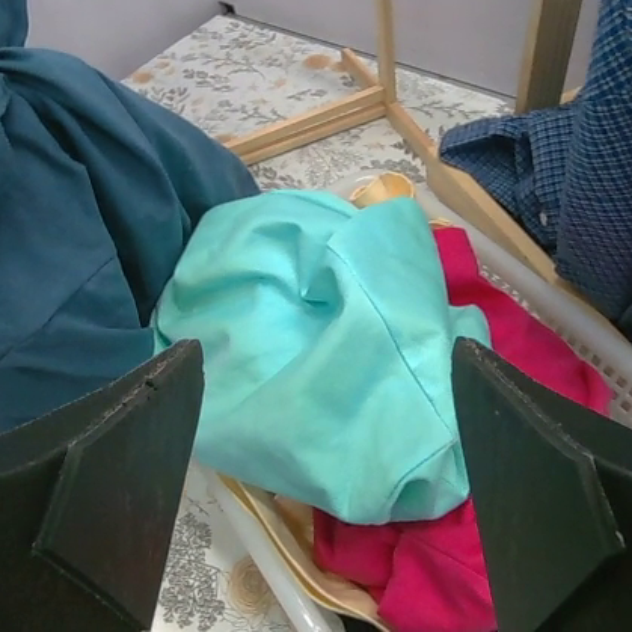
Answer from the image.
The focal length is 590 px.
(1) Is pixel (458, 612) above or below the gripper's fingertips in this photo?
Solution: Pixel (458, 612) appears below the gripper's fingertips in the photo.
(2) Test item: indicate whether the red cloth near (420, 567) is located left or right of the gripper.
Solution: My answer: right.
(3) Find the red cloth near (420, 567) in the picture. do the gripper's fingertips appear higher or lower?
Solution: The gripper's fingertips are higher in the picture.
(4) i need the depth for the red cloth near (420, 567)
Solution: I'd say 29.1 cm.
